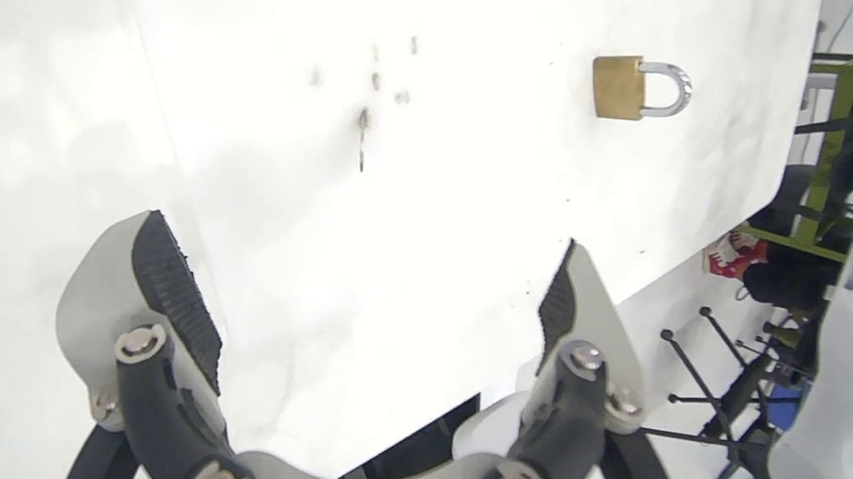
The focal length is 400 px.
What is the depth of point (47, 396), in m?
0.170
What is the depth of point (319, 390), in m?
0.250
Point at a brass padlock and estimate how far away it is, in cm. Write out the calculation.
Pixel: (616, 75)
Edge pixels: (642, 57), (642, 117)
Size in pixels = 117 − 57 = 60 px
Real size ≈ 4.0 cm
Depth = focal length × real size ÷ size in pixels = 400 × 4.0 ÷ 60 = 26.7 cm
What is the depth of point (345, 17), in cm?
18.4
